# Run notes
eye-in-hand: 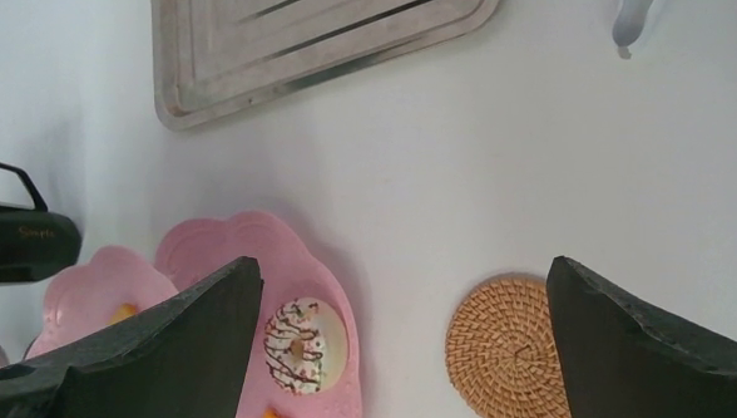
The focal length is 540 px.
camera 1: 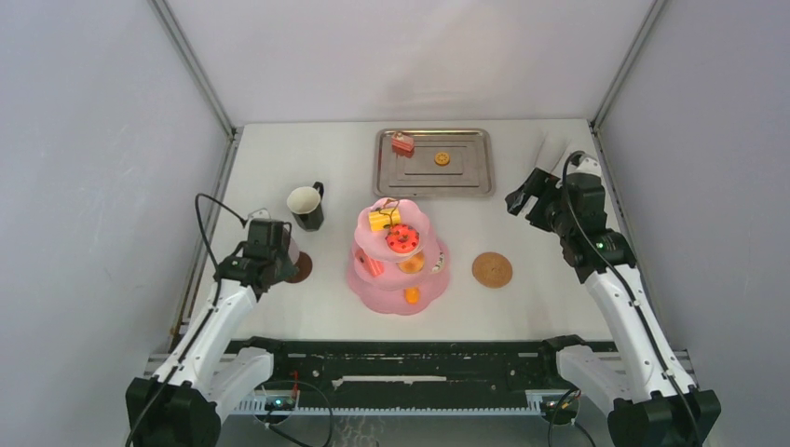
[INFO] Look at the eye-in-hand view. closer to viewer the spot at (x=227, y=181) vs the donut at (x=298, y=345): the donut at (x=298, y=345)
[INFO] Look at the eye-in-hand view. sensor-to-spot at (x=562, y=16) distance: 35.0 centimeters
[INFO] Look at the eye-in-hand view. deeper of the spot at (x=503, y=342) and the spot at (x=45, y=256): the spot at (x=45, y=256)
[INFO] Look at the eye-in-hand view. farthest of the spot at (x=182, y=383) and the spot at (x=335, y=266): the spot at (x=335, y=266)
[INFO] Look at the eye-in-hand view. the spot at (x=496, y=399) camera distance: 34.5 centimeters
